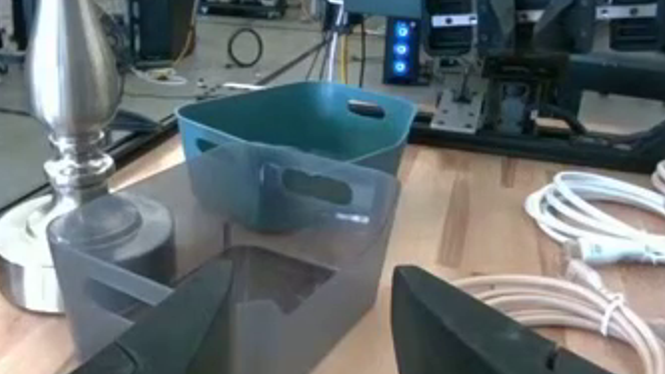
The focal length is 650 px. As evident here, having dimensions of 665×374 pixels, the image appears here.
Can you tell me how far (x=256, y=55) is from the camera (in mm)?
3931

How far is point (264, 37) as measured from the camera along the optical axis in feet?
14.150

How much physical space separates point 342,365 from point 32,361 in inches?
6.21

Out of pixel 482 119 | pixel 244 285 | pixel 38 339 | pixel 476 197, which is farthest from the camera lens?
pixel 482 119

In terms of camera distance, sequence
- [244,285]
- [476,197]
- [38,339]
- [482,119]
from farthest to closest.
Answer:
[482,119] → [476,197] → [244,285] → [38,339]

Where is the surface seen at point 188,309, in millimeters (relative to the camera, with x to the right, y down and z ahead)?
(-19, 16, 85)

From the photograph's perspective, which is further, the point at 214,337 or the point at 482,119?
the point at 482,119

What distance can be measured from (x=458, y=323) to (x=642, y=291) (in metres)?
0.376

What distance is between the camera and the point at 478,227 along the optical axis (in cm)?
44.5

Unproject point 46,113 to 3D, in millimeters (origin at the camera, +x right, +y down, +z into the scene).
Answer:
(-178, -46, 385)

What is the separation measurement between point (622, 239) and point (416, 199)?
137 mm

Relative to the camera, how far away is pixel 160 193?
1.335 ft

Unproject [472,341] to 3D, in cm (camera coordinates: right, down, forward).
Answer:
(1.6, 1.8, 7.9)

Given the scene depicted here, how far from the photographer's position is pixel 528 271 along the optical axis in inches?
16.10

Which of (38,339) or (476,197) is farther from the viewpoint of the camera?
(476,197)

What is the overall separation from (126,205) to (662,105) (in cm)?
60.9

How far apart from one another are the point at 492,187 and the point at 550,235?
3.53 inches

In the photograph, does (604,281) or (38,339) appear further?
(604,281)

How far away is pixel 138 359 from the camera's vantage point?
0.231 ft

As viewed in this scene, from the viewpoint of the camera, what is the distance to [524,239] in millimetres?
435

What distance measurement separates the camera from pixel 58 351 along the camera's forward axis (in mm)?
323

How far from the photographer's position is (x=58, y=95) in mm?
384

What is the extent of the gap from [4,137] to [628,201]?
2.896 metres
